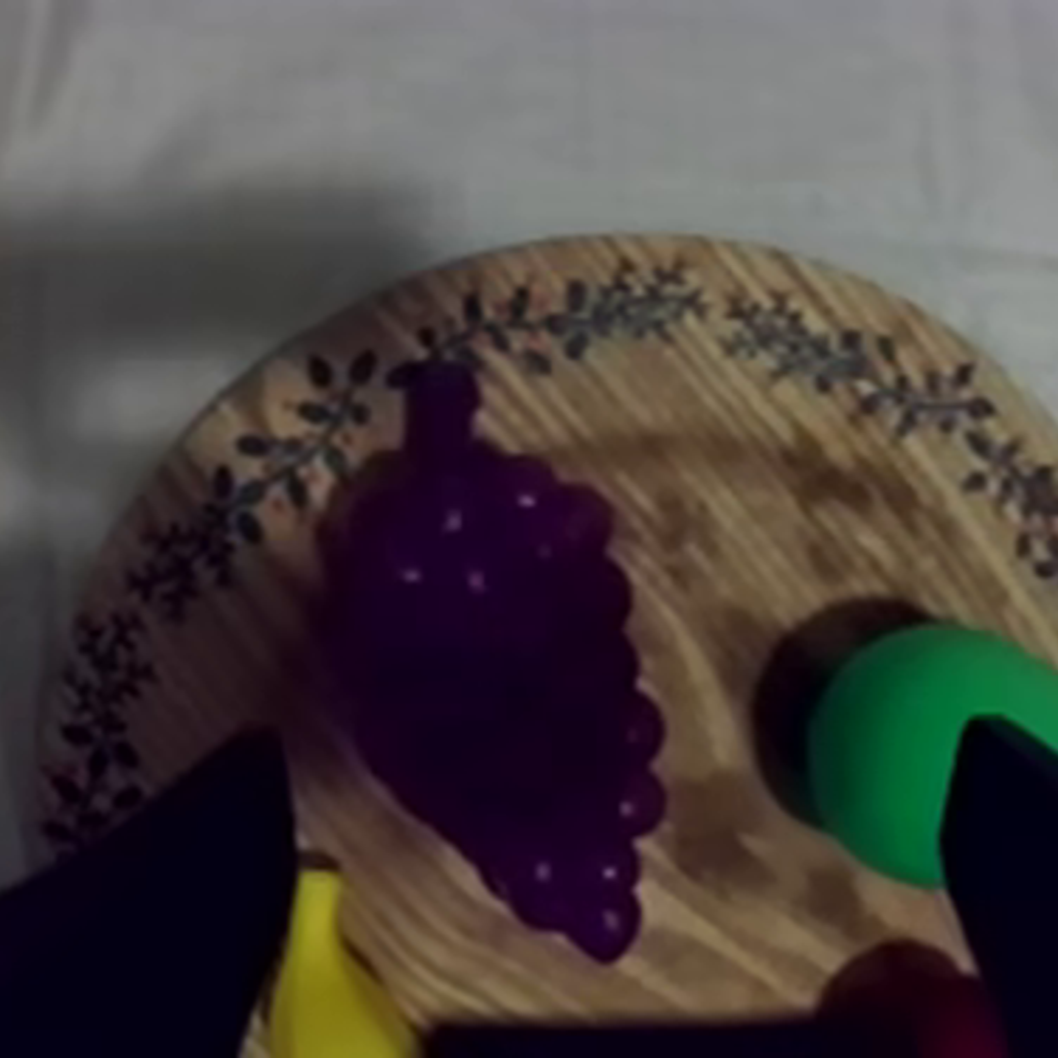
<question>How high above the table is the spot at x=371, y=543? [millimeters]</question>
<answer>35</answer>
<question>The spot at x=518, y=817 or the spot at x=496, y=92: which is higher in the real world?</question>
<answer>spot at x=518, y=817</answer>
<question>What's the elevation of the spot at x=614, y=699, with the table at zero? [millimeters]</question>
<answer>45</answer>
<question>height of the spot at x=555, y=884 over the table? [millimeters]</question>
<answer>41</answer>
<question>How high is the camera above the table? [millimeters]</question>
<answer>271</answer>
